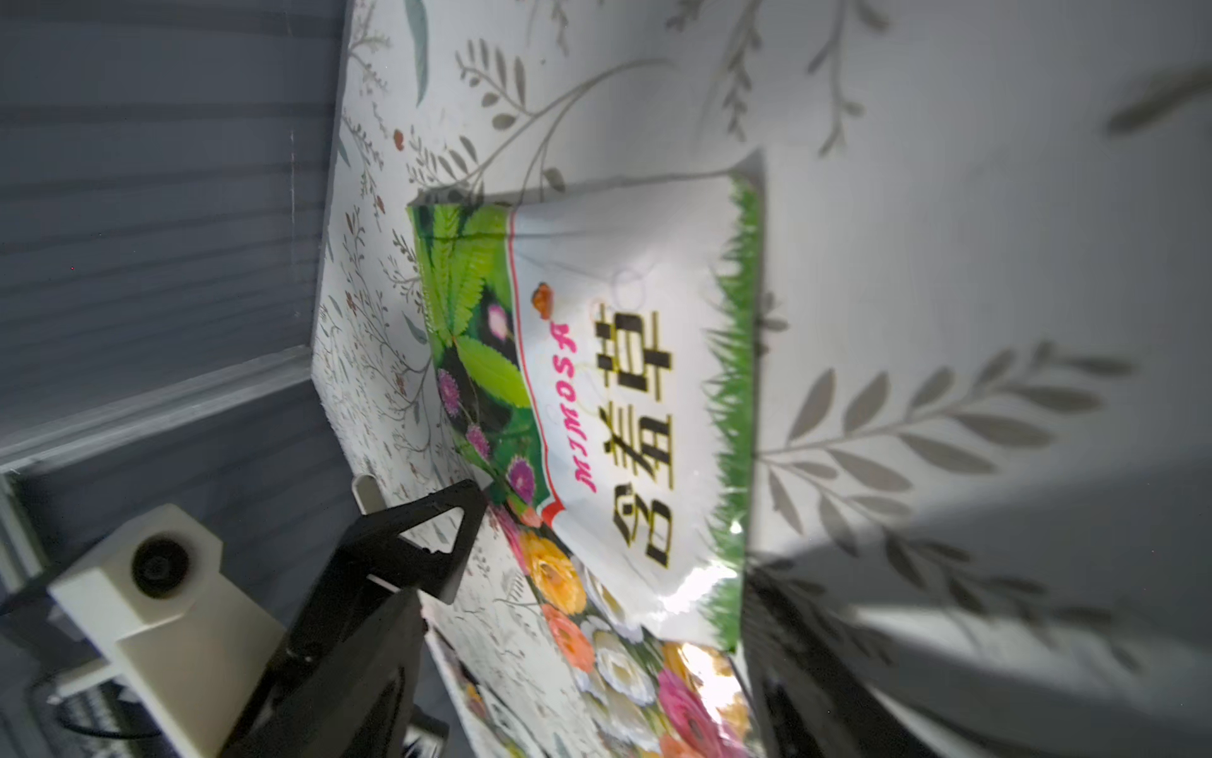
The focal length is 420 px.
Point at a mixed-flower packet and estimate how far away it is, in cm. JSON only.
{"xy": [591, 295], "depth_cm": 9.8}
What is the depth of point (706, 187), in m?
0.070
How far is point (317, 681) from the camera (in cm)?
6.8
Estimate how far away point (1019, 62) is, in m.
0.041
